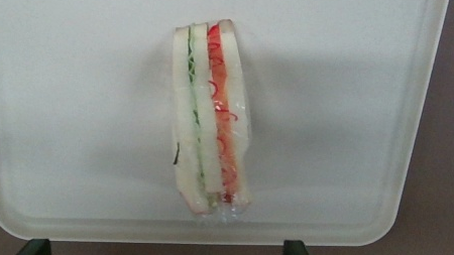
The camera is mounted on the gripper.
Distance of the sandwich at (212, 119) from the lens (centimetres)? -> 28.1 cm.
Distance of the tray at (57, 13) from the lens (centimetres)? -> 30.9 cm.
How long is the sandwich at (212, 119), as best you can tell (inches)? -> Approximately 5.6 in.
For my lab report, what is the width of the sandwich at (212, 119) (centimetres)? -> Around 5.5 cm across.
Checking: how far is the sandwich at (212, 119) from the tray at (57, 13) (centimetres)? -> Around 15.1 cm.
